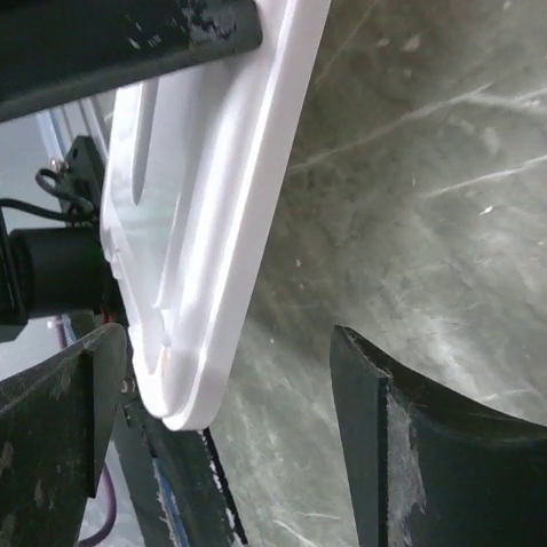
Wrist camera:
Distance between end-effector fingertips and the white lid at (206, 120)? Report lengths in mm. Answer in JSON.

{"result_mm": 66}

